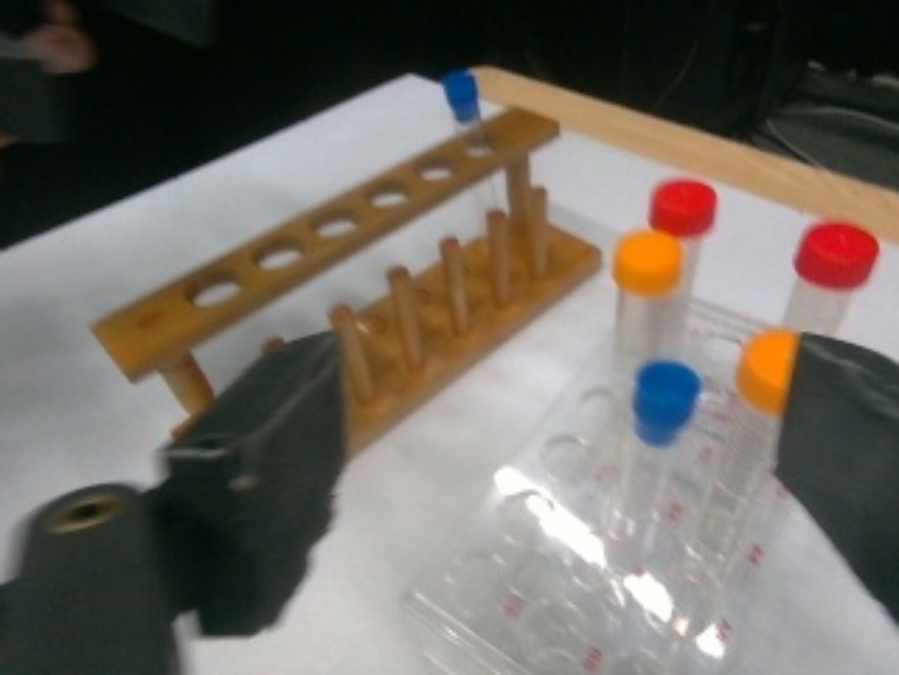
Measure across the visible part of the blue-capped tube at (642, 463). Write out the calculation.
Physical size: about 1.6 cm
Edges: (621, 459), (670, 470)
Size in pixels = sqrt((670 - 621)^2 + (470 - 459)^2) = 50 px
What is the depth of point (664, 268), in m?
0.182
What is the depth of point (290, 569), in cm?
7.6
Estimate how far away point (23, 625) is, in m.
0.046
